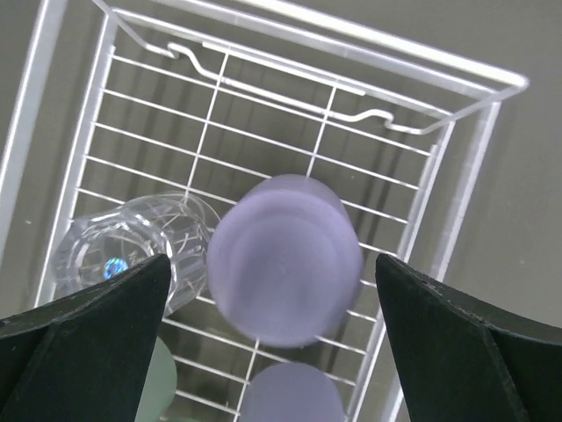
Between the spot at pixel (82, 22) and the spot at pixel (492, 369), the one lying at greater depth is the spot at pixel (82, 22).
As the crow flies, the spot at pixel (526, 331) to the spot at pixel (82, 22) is 0.378 metres.
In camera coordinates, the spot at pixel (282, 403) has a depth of 0.223 metres.
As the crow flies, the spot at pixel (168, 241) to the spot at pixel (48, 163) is 0.210 metres.
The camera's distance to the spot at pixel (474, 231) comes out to 0.295 metres.
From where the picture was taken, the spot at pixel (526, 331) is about 0.071 metres away.
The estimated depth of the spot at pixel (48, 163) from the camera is 0.312 metres.
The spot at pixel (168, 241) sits 0.181 metres from the camera.
